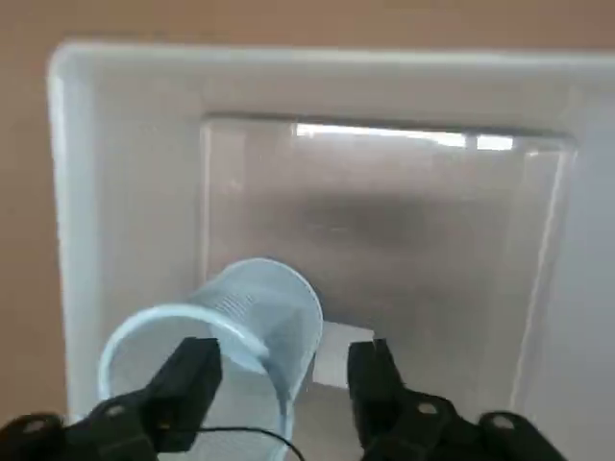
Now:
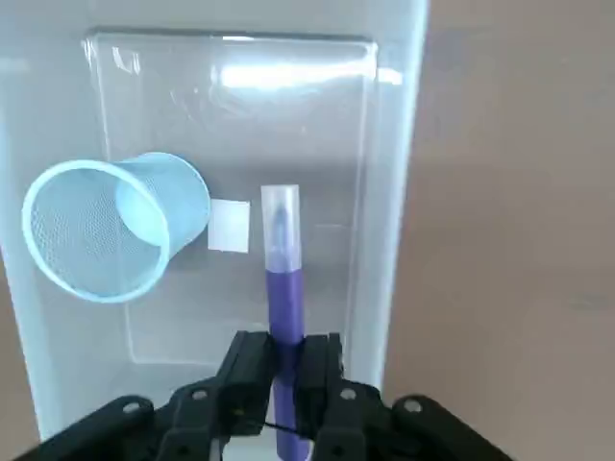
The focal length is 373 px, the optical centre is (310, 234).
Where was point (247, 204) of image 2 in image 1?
[369, 333]
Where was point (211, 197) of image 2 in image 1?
[325, 319]
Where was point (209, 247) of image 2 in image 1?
[315, 380]
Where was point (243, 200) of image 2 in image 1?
[365, 326]
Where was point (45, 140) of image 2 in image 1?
[139, 253]
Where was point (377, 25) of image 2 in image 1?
[577, 115]
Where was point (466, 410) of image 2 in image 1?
out of view
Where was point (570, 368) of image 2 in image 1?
out of view
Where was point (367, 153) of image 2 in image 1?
[546, 282]
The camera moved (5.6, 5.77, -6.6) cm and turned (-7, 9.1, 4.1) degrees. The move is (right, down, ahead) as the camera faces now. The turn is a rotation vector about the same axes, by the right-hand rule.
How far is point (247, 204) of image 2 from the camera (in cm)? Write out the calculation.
Match in image 1: (369, 333)
Lens distortion: small
Corrected for the turn = (369, 333) rotated by (7, -9.1, -4.1) degrees = (314, 282)
Disparity in y = 282 - 204 = 78 px
Pixels from centre = 282 - 234 = 48 px
Depth = (focal length · move down - pixels from centre · move ahead) / disparity = (373 · 5.77 - 48 · (-6.6)) / 78 = (2152.21 - (-316.8)) / 78 = 2469.01 / 78 = 31.7 cm
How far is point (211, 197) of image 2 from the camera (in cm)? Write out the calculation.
Match in image 1: (325, 319)
Lens distortion: small
Corrected for the turn = (325, 319) rotated by (7, -9.1, -4.1) degrees = (270, 273)
Disparity in y = 273 - 197 = 76 px
Pixels from centre = 273 - 234 = 39 px
Depth = (focal length · move down - pixels from centre · move ahead) / disparity = (373 · 5.77 - 39 · (-6.6)) / 76 = (2152.21 - (-257.4)) / 76 = 2409.61 / 76 = 31.7 cm
